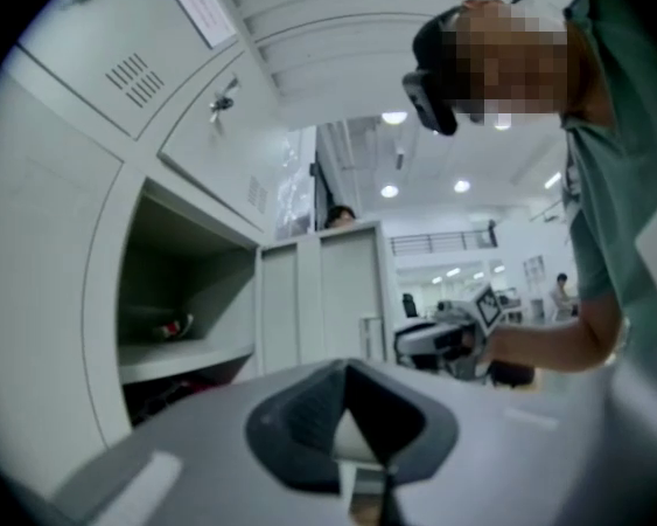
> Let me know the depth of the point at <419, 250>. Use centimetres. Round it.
Somewhere near 599 cm.
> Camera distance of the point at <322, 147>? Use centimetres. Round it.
Looks like 368 cm.
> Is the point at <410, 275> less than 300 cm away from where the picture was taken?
Nope.
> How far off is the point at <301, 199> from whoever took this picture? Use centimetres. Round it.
Its depth is about 84 cm.
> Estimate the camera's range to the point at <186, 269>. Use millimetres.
About 475 mm.
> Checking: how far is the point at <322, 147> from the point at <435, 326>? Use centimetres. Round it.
441 cm or so.
